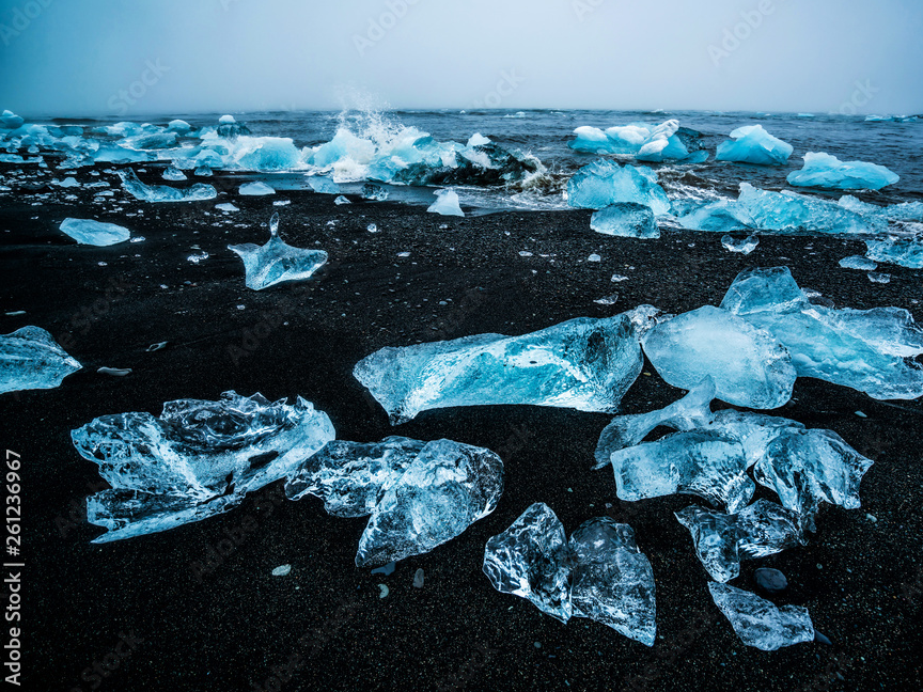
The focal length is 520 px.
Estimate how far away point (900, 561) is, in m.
1.15
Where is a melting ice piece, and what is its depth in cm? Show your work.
Location: (513, 367)
Endpoints: (363, 384), (641, 352)
Apparent span = √((641 − 363)² + (384 − 352)²) = 280 px
Physical span ≈ 85.0 cm
Depth = focal length × physical span / apparent span = 520 × 85.0 / 280 = 157.9 cm
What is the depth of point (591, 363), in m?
1.60
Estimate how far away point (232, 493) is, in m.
1.28
